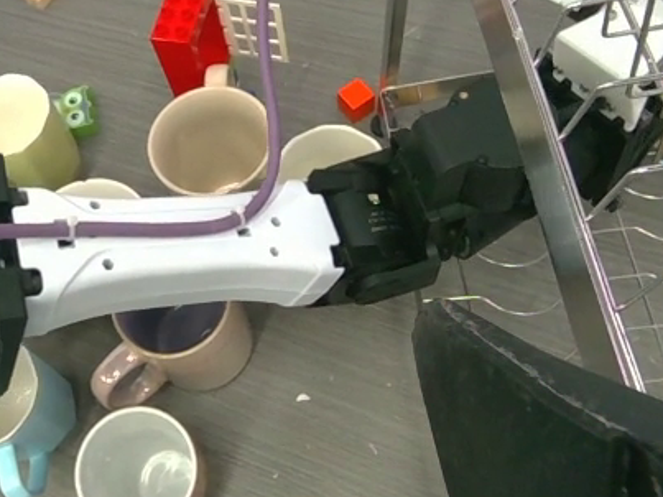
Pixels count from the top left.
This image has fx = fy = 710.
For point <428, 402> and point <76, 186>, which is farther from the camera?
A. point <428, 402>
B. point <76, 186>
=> B
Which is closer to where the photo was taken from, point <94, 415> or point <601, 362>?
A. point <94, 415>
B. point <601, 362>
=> B
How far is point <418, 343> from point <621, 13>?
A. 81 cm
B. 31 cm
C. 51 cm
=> B
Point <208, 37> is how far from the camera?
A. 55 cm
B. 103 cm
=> A
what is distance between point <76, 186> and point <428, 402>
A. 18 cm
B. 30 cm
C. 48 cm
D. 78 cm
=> C
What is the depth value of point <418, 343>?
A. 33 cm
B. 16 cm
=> B
